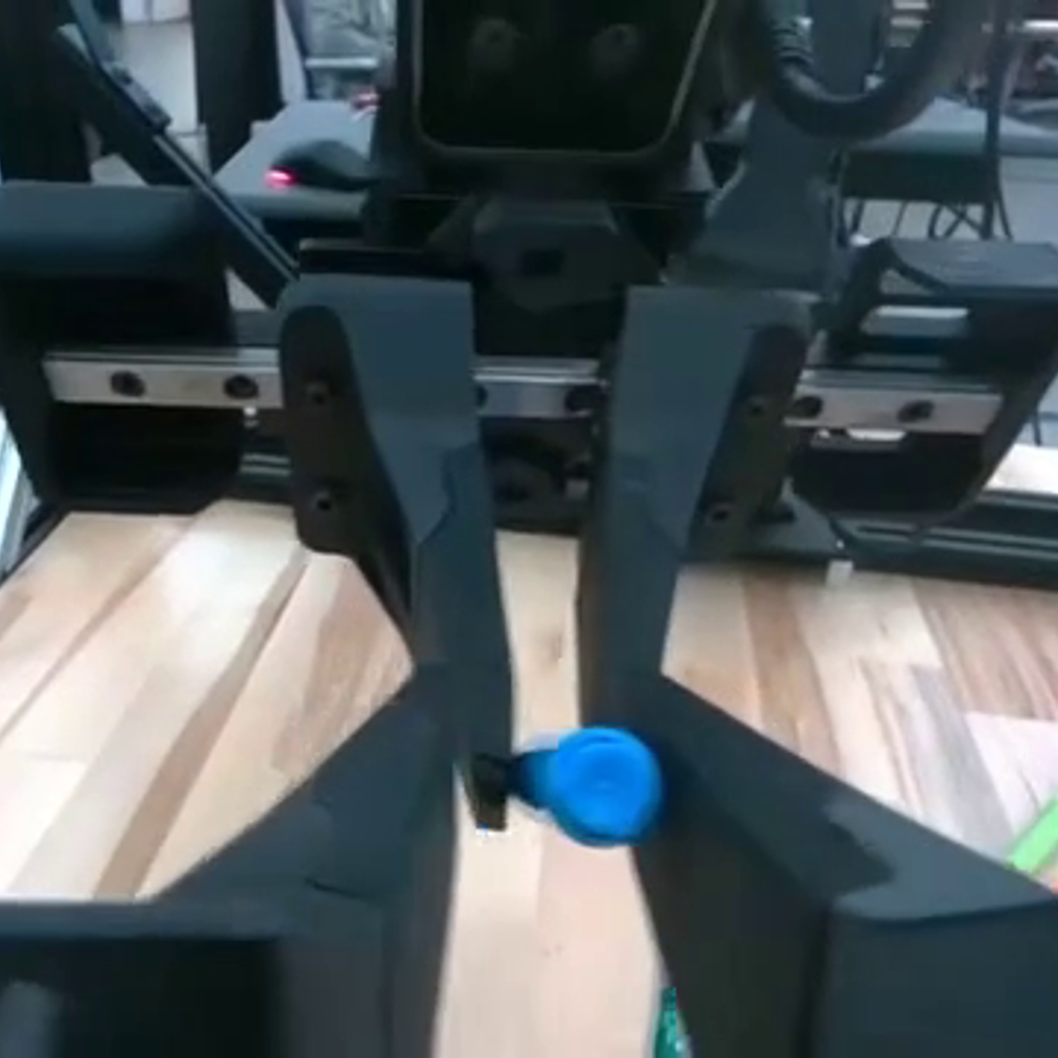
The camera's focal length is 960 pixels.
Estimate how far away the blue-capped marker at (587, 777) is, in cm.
8.4
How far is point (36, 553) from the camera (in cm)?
49.1
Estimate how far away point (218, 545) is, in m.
0.505
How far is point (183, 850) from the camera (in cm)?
33.7
